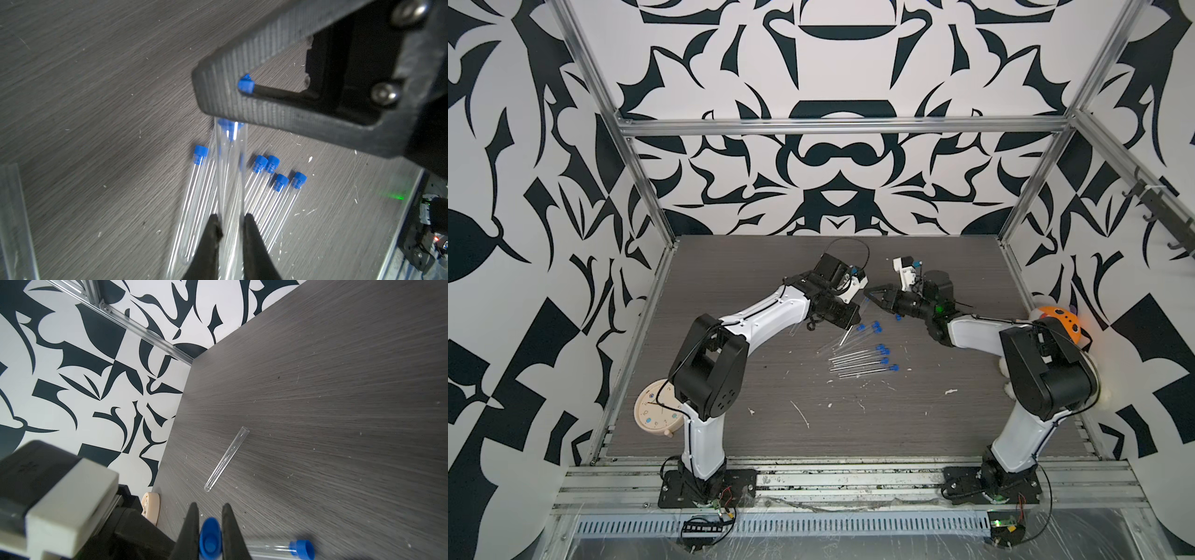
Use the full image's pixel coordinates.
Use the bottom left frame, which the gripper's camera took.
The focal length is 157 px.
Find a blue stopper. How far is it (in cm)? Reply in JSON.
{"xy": [210, 539], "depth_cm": 6.9}
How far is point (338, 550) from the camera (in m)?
0.141
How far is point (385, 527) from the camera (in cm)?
12.3
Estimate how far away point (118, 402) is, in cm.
61.3
